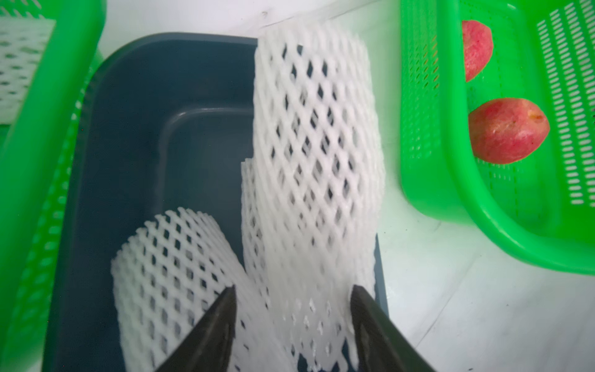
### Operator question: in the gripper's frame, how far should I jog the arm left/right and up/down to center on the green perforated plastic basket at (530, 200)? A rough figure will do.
Right by 26 centimetres, then down by 3 centimetres

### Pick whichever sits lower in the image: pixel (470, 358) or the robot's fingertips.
Pixel (470, 358)

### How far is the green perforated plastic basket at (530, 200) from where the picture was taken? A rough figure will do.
23 centimetres

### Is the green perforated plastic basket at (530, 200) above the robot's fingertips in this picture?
Yes

